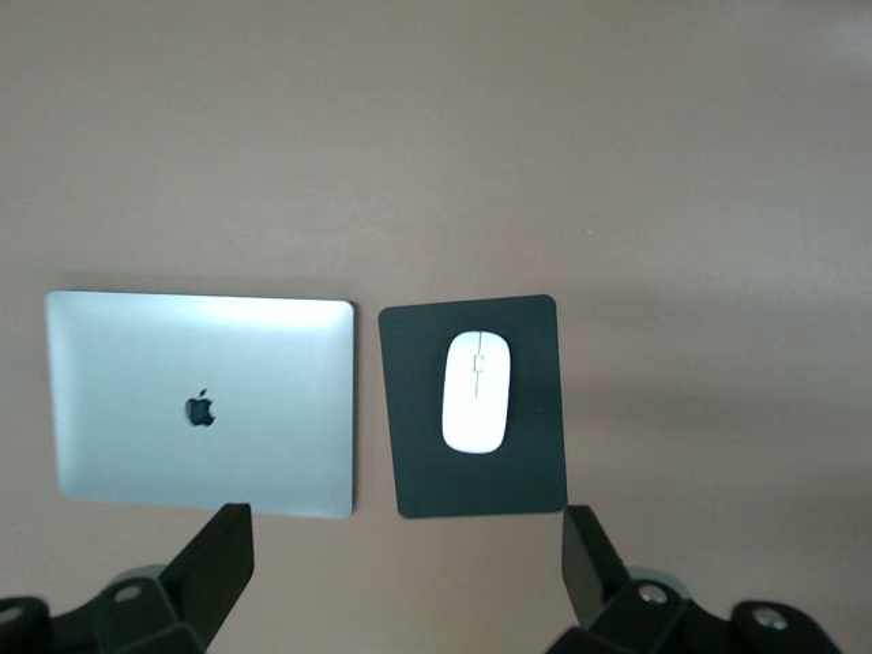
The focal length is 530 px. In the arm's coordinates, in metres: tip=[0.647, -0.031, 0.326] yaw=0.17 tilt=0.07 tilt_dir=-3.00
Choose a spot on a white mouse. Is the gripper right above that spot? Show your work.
White mouse: pixel (480, 360)
Where the gripper would land: (454, 370)
Offset right in the image ≈ 0.023 m
Offset up in the image ≈ 0.009 m
Image right, in the arm's axes = (cos(yaw), sin(yaw)) = (cos(0.17), sin(0.17)) = (0.986, 0.169)
Image up, in the arm's axes = (-sin(yaw), cos(yaw)) = (-0.169, 0.986)
Move = offset right · image right + offset up · image up = 0.023 · (0.986, 0.169) + 0.009 · (-0.169, 0.986) = (0.021, 0.013) m
Goal = tip + move = (0.647, -0.031) + (0.021, 0.013) = (0.668, -0.018) m
Length of the move = √(0.021² + 0.013²) = 0.025 m
Lined up (within 0.02 m)? 0.025 ≥ 0.02, so no
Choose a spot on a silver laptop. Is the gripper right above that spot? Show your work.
Silver laptop: pixel (195, 401)
Where the gripper would land: (454, 370)
Offset right in the image ≈ -0.250 m
Offset up in the image ≈ -0.028 m
Image right, in the arm's axes = (cos(yaw), sin(yaw)) = (cos(0.17), sin(0.17)) = (0.986, 0.169)
Image up, in the arm's axes = (-sin(yaw), cos(yaw)) = (-0.169, 0.986)
Move = offset right · image right + offset up · image up = -0.250 · (0.986, 0.169) + (-0.028) · (-0.169, 0.986) = (-0.242, -0.070) m
Goal = tip + move = (0.647, -0.031) + (-0.242, -0.070) = (0.405, -0.101) m
Length of the move = √((-0.242)² + (-0.070)²) = 0.252 m
Lined up (within 0.02 m)? 0.252 ≥ 0.02, so no
